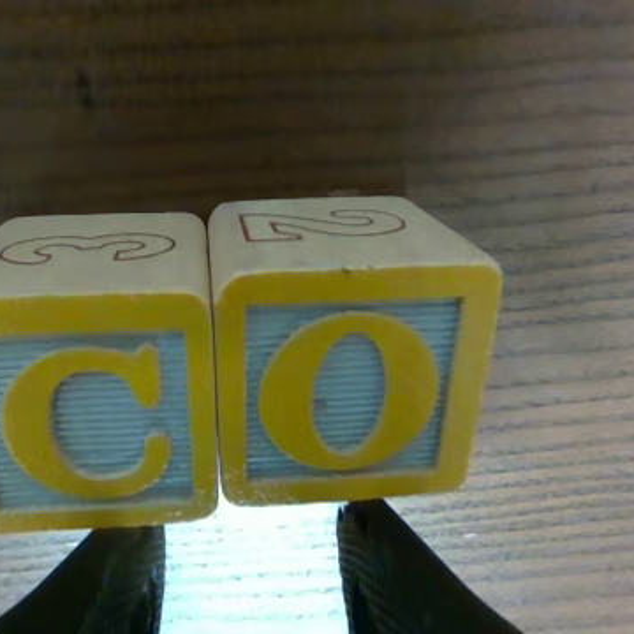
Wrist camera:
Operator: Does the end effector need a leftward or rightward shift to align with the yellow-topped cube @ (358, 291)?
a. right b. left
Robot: a. right
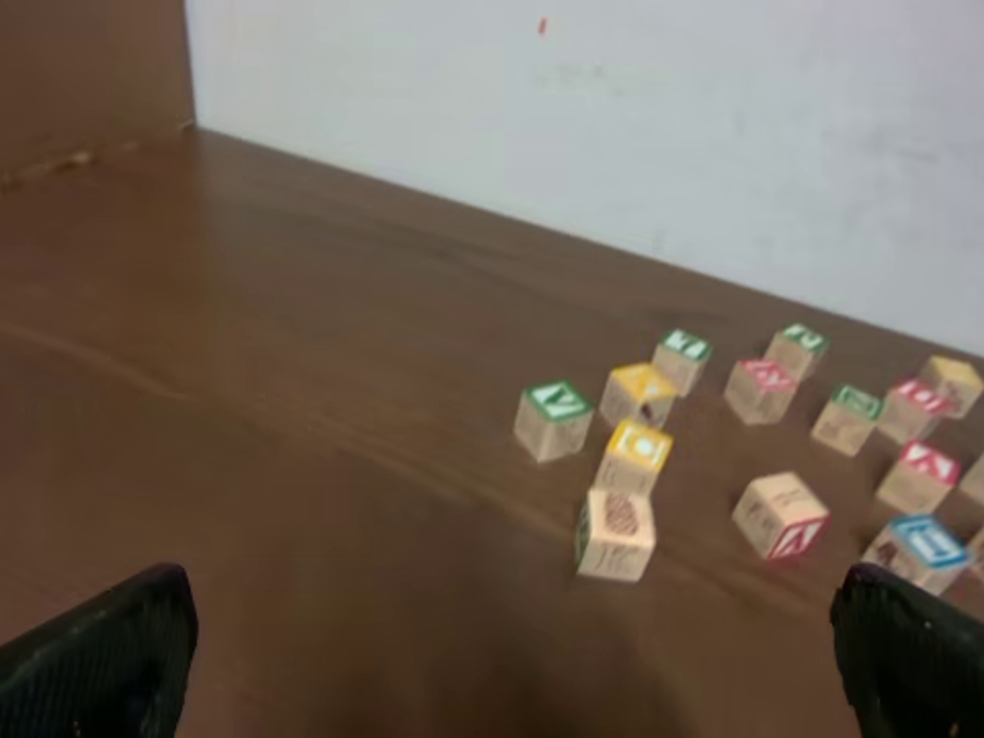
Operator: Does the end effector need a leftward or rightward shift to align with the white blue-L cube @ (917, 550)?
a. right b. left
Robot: a. right
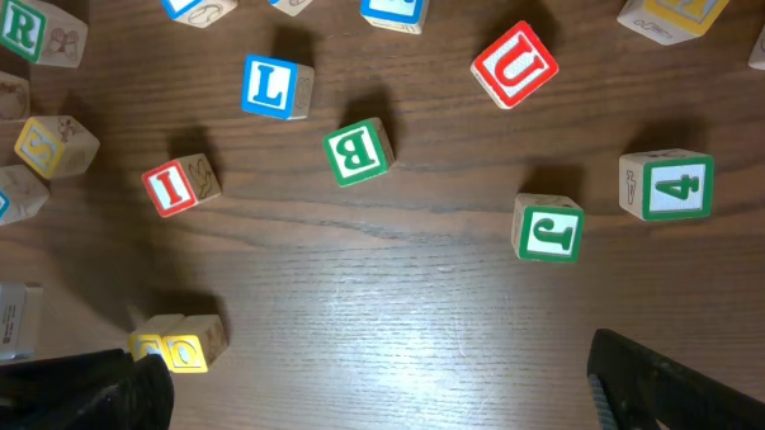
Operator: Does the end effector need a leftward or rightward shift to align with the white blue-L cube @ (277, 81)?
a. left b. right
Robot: a. left
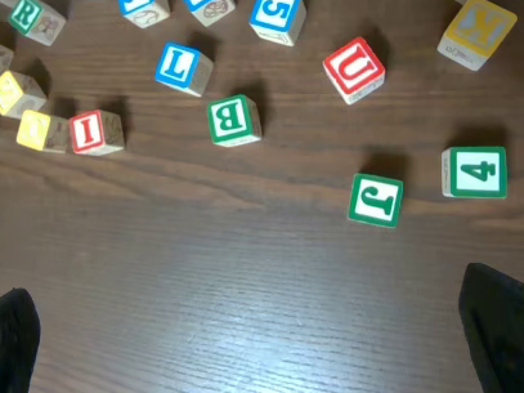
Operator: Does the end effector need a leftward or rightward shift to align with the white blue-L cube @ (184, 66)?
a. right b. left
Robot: b. left
